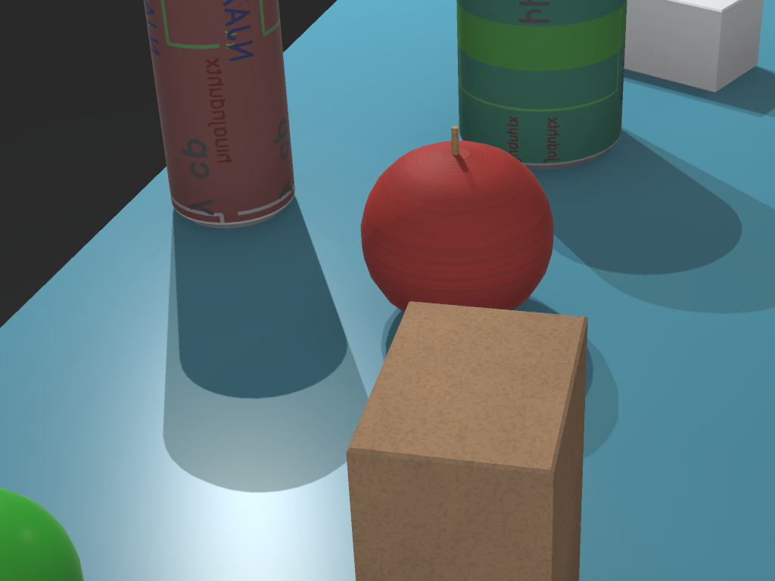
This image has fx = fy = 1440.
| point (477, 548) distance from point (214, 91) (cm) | 29.0 |
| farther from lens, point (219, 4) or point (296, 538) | point (219, 4) |
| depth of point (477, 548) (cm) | 32.7 |
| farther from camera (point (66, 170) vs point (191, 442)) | point (66, 170) |
